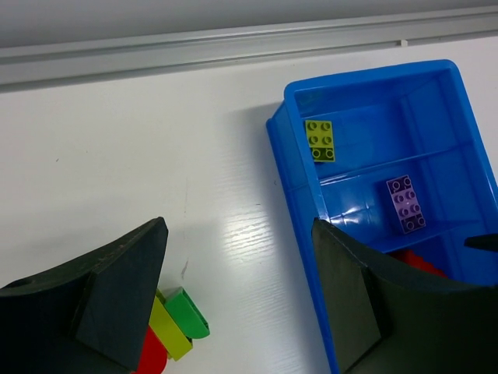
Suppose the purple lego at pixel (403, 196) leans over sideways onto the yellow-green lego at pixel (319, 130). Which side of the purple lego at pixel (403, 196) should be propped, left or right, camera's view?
left

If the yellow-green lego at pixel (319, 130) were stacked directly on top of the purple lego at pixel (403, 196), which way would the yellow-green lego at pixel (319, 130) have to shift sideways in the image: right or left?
right

